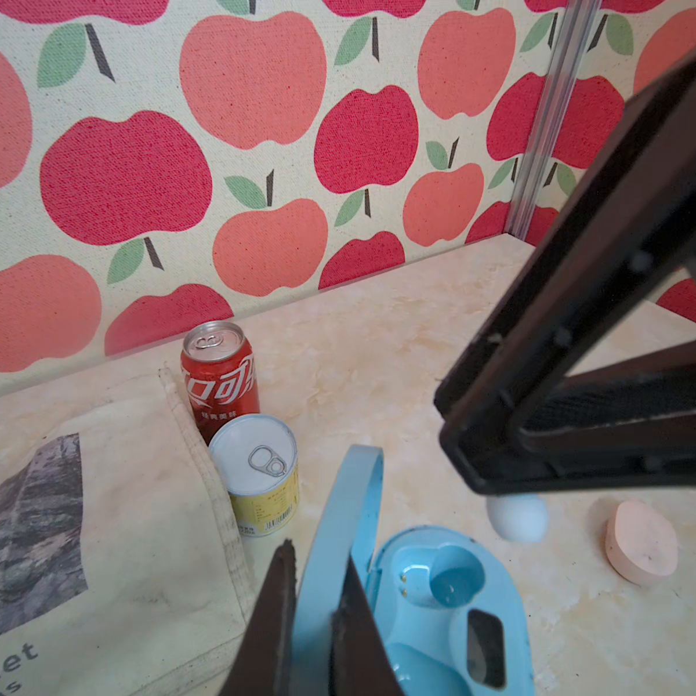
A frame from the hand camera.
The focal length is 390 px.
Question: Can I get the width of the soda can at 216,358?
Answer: Approximately 5.9 centimeters.

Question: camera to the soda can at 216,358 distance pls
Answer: About 32.9 centimeters.

